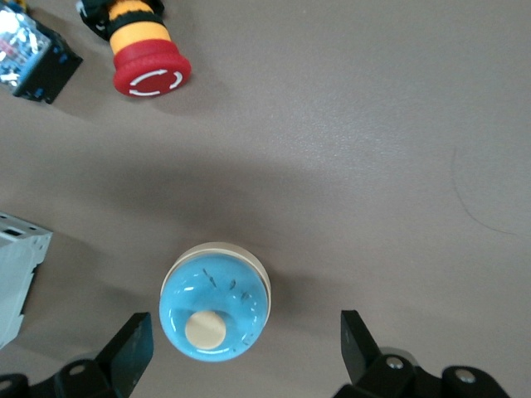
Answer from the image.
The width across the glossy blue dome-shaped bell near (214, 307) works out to 2 in.
